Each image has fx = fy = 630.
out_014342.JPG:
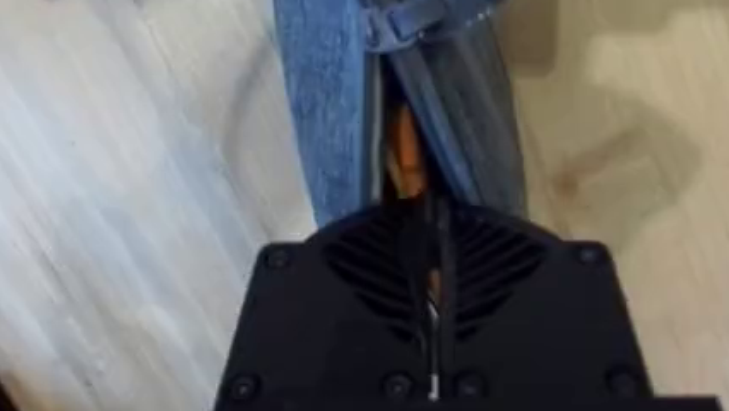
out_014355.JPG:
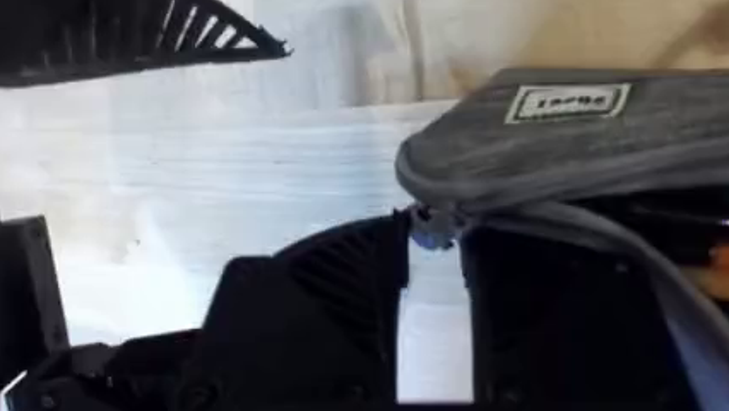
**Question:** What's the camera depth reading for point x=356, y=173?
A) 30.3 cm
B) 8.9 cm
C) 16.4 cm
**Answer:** A

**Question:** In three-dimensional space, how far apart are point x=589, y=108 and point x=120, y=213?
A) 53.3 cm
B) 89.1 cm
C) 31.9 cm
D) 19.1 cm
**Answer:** C

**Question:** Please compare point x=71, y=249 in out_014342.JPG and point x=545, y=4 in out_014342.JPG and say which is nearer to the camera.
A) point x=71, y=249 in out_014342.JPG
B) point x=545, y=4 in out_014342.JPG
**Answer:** B

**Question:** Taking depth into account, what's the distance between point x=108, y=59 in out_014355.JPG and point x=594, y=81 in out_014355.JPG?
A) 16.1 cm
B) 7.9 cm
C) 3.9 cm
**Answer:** A

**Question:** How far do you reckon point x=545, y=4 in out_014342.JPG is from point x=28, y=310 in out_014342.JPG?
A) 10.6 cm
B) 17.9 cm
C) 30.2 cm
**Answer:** C

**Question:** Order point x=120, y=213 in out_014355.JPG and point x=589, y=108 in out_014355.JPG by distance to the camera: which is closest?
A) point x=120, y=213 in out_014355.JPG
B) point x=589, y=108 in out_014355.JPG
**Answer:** B

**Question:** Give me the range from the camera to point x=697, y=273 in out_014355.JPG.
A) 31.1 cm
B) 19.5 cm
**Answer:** B

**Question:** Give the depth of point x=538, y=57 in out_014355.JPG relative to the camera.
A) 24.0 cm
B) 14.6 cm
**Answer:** A

